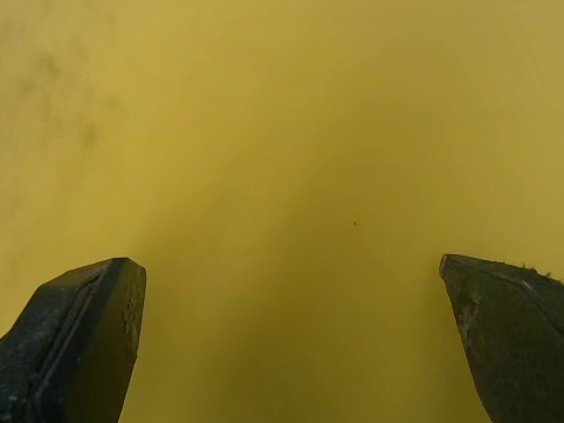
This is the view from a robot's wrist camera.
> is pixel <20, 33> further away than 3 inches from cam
yes
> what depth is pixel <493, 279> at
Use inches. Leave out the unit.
3.3
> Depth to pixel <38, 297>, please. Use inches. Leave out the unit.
2.9
